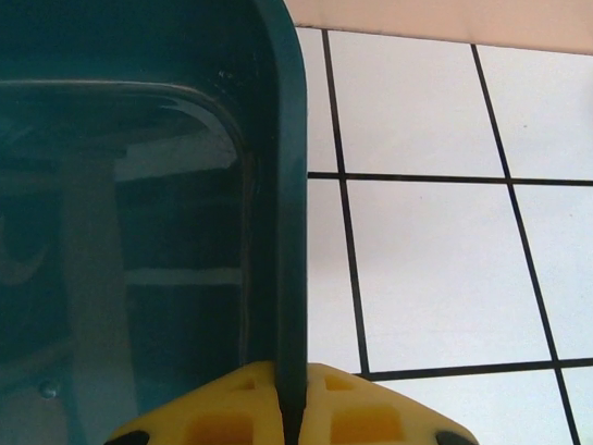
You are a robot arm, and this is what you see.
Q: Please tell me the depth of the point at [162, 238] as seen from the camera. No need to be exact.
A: I'd say 18cm.
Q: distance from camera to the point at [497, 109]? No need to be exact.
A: 27cm or so.
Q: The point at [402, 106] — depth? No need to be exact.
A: 25cm from the camera.
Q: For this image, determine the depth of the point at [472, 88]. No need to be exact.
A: 27cm, roughly.
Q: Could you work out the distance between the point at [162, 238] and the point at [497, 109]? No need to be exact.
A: ~21cm
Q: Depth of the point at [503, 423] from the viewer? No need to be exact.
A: I'd say 20cm.
